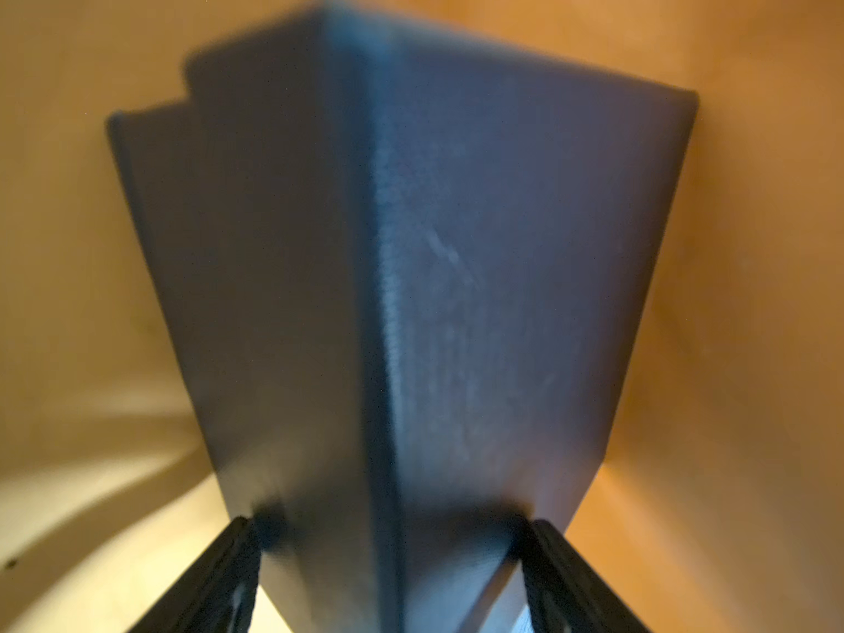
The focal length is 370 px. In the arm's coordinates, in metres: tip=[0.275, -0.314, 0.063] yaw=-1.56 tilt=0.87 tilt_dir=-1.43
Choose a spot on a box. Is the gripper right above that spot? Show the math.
Box: at (381, 298)
Spot straight below the gripper: (391, 543)
Gap right in the image: about -0.021 m
Gap up in the image: about 0.069 m
Image right, in the arm's axes = (cos(yaw), sin(yaw)) = (cos(-1.56), sin(-1.56)) = (0.011, -1.000)
Image up, in the arm's axes = (-sin(yaw), cos(yaw)) = (1.000, 0.011)
Move = gap right * image right + gap up * image up = -0.021 * (0.011, -1.000) + 0.069 * (1.000, 0.011) = (0.069, 0.022) m
Goal = tip + move = (0.275, -0.314) + (0.069, 0.022) = (0.344, -0.292) m
Distance to move = sqrt(0.069^2 + 0.022^2) = 0.072 m
Lined up (within 0.02 m)? 0.072 >= 0.02, so no
